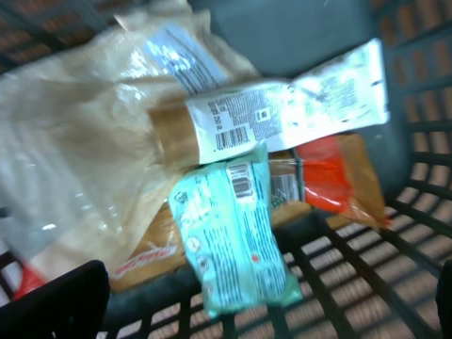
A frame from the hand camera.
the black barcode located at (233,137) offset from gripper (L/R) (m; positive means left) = 0.02
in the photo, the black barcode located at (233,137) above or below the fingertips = above
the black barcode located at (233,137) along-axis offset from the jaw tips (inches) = 6
